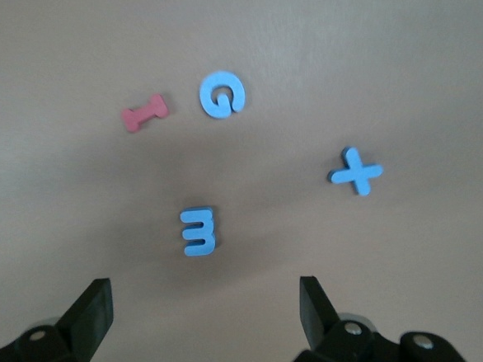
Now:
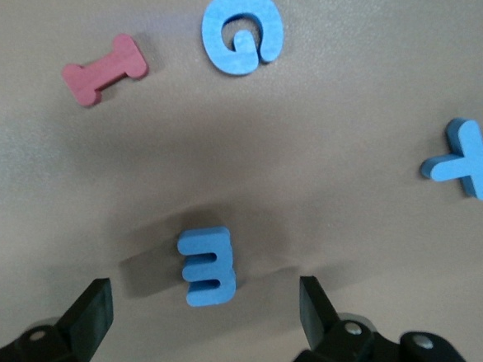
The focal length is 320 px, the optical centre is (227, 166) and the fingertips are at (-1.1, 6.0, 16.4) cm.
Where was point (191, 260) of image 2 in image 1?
[188, 226]
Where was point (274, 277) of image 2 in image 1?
[238, 240]
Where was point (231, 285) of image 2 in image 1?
[212, 243]
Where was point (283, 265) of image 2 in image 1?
[244, 232]
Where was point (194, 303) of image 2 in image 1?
[189, 253]
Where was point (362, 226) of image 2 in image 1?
[293, 209]
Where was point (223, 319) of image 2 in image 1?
[207, 267]
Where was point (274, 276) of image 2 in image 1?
[239, 239]
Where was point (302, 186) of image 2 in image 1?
[257, 184]
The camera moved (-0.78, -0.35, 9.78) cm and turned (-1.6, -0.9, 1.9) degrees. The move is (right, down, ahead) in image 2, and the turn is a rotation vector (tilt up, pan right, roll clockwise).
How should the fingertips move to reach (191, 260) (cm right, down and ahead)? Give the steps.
Same point in image 1: (188, 226)
Lens distortion: small
With the camera's turn undone = (188, 226) rotated by (1.6, 0.9, -1.9) degrees = (195, 218)
Parallax in y = 218 - 260 = -42 px
Pixels from centre = 218 - 166 = 52 px
Depth = (focal length * move down - pixels from centre * move ahead) / parallax = (320 * (-0.35) - 52 * 9.78) / (-42) = (-112 - 508.56) / (-42) = -620.56 / (-42) = 14.8 cm
Right of the camera = (x - centre x) * depth / focal length = (191 - 227) * 14.8 / 320 = -1.7 cm
Down from the camera = (y - centre y) * depth / focal length = (260 - 166) * 14.8 / 320 = 4.3 cm
Offset = (right, down, depth) - fingertips = (-1.7, 4.3, 14.8) - (-1.1, 6.0, 16.4) = (-0.6, -1.7, -1.6) cm
Is that point where the fingertips would close? maybe
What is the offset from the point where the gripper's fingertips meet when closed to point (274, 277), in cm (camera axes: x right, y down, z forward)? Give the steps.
Same point in image 1: (238, 240)
Lens distortion: small
With the camera's turn undone = (238, 240) rotated by (1.6, 0.9, -1.9) degrees = (245, 230)
Parallax in y = 230 - 277 = -47 px
Pixels from centre = 230 - 166 = 64 px
Depth = (focal length * move down - pixels from centre * move ahead) / parallax = (320 * (-0.35) - 64 * 9.78) / (-47) = (-112 - 625.92) / (-47) = -737.92 / (-47) = 15.7 cm
Right of the camera = (x - centre x) * depth / focal length = (274 - 227) * 15.7 / 320 = 2.3 cm
Down from the camera = (y - centre y) * depth / focal length = (277 - 166) * 15.7 / 320 = 5.4 cm
Offset = (right, down, depth) - fingertips = (2.3, 5.4, 15.7) - (-1.1, 6.0, 16.4) = (3.4, -0.6, -0.7) cm
Is that point where the fingertips would close? maybe
